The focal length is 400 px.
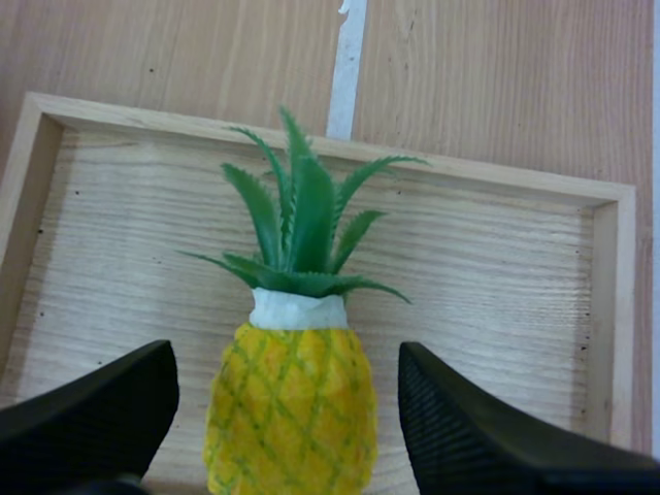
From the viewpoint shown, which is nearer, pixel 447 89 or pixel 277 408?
pixel 277 408

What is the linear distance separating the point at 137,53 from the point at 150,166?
2.48 inches

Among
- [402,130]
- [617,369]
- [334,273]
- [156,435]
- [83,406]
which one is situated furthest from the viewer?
[402,130]

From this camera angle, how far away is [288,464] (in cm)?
11.0

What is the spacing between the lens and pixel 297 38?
0.653ft

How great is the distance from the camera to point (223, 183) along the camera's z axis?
0.586ft

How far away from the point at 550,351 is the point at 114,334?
0.188 meters

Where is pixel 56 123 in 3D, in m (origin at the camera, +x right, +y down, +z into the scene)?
(-0.119, -0.055, 0.171)

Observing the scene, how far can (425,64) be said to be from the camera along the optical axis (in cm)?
20.0

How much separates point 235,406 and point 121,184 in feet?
0.380

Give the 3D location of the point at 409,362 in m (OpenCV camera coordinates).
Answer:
(0.020, 0.030, 0.107)

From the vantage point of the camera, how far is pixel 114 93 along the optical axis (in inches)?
7.53

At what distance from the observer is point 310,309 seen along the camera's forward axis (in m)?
0.127

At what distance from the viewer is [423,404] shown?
0.310 ft

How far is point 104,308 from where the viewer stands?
6.67 inches

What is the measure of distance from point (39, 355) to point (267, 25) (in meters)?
0.183

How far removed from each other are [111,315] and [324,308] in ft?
0.327

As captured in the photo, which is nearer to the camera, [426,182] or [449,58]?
[426,182]

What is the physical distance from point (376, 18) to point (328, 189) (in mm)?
133

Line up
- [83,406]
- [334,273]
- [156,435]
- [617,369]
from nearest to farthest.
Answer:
[83,406] → [156,435] → [334,273] → [617,369]

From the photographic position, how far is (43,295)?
169 millimetres

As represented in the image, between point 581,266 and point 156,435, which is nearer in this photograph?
point 156,435

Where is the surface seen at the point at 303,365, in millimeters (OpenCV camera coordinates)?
(-9, 34, 118)
